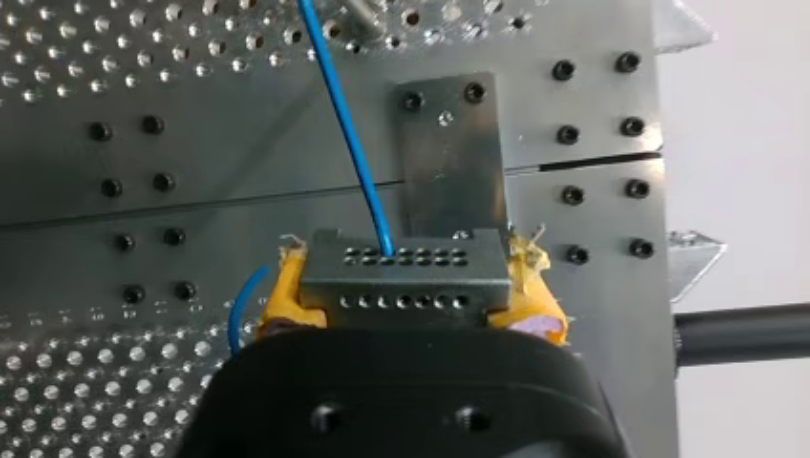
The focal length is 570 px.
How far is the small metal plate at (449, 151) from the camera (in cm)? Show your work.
Real span ≈ 5.1 cm
Edges: (399, 161), (502, 151)
Span in pixels = √((502 − 399)² + (161 − 151)²) = 103 px
Distance = focal length × real span / span in pixels = 570 × 5.1 / 103 = 28.2 cm
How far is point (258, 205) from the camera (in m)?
0.31
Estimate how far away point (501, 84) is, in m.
0.28
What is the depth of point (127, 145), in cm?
31.0
